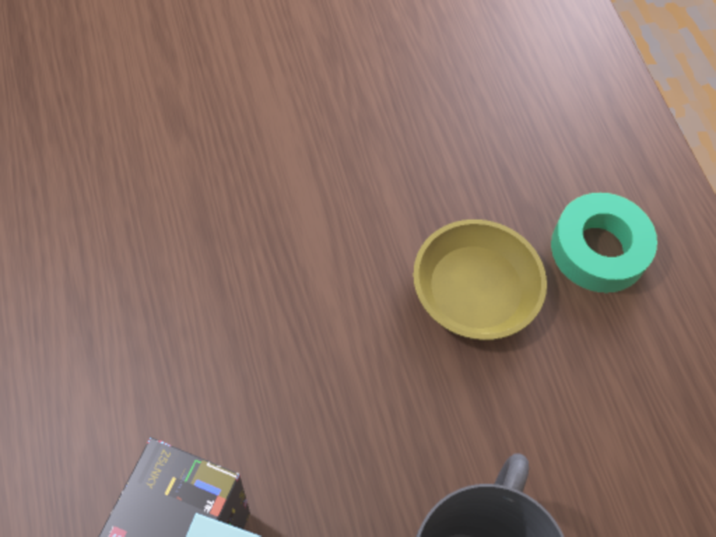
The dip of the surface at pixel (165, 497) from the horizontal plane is 0°.
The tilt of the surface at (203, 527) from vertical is 89°.
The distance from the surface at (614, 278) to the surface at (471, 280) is 9 cm.
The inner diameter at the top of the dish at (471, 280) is 8 cm.
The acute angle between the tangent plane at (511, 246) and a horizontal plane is 54°.
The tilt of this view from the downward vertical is 27°.
